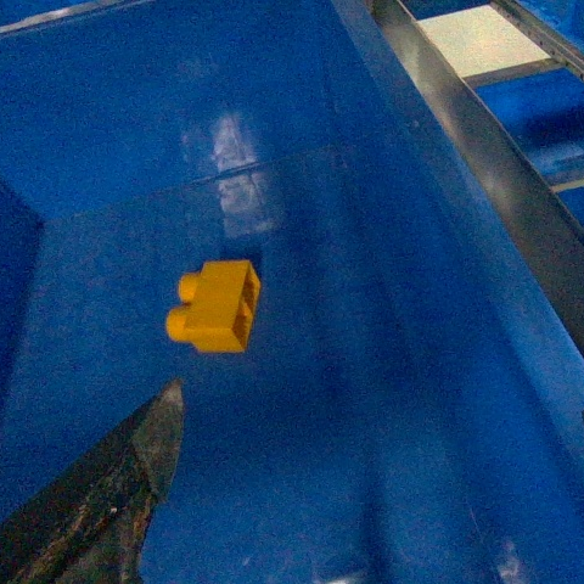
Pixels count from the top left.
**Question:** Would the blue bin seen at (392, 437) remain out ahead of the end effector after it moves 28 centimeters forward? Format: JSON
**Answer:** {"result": false}

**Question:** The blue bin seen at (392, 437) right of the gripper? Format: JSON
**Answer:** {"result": true}

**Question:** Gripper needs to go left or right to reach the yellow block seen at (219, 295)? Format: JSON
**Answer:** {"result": "left"}

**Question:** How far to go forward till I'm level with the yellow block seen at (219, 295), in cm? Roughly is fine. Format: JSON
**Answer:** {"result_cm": 24}

